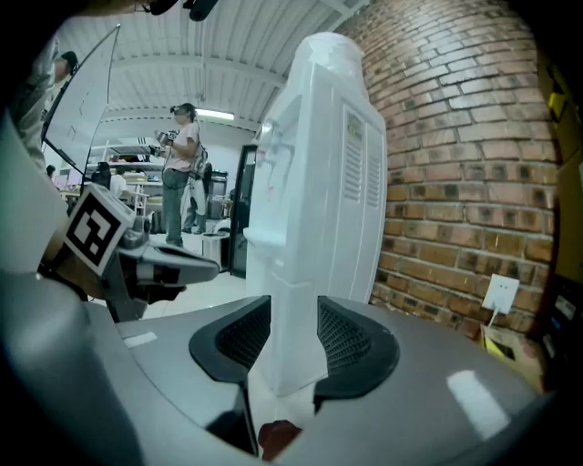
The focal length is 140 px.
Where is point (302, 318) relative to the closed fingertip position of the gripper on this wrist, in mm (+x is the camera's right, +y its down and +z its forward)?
(24, 106, 113)

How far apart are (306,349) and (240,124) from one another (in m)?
4.380

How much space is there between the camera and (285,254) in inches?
8.53

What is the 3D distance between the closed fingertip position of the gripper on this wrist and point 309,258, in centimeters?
10.5

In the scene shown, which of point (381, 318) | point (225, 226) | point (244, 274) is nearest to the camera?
point (381, 318)

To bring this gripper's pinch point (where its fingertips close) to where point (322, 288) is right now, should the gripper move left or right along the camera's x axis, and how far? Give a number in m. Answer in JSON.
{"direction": "right", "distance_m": 0.058}

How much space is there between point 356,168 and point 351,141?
0.185ft

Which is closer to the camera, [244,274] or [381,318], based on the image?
[381,318]

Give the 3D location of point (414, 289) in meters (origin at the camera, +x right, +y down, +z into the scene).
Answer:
(0.389, 0.195, 0.331)

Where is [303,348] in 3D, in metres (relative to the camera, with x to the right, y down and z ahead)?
(0.022, 0.250, 0.234)

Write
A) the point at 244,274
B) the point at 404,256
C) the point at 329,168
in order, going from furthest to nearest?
the point at 244,274
the point at 404,256
the point at 329,168

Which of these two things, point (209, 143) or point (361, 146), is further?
point (209, 143)

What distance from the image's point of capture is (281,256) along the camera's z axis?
8.87 inches

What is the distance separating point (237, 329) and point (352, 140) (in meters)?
0.329

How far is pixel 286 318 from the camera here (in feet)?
0.681

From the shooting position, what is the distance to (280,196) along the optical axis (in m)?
0.318

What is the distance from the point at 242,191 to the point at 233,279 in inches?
26.68

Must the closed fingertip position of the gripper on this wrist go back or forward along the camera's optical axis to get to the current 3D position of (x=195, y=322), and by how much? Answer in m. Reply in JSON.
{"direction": "back", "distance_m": 0.053}

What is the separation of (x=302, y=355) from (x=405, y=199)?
54.0 cm

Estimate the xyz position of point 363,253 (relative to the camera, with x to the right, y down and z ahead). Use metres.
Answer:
(0.161, 0.056, 0.289)

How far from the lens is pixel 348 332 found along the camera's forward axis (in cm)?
6.7

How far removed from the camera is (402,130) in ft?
1.189

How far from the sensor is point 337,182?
22.2cm

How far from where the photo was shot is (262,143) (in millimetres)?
336

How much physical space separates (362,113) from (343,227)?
281 millimetres

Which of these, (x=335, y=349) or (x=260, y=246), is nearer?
(x=335, y=349)

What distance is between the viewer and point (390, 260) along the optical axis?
42.2 centimetres
